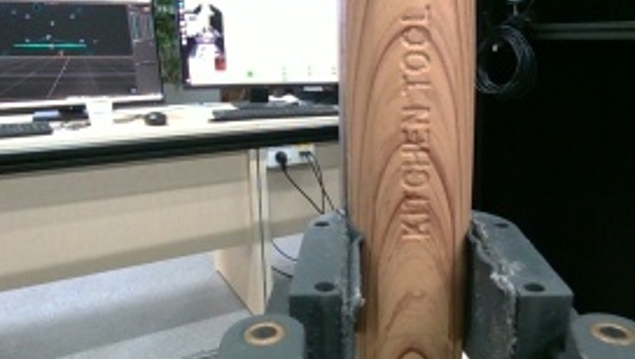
Question: Pixel column 589, row 108 is it farther from camera than pixel column 374, row 92? Return a boolean.
Answer: true

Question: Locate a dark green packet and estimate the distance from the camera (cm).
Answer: This photo doesn't show any dark green packet.

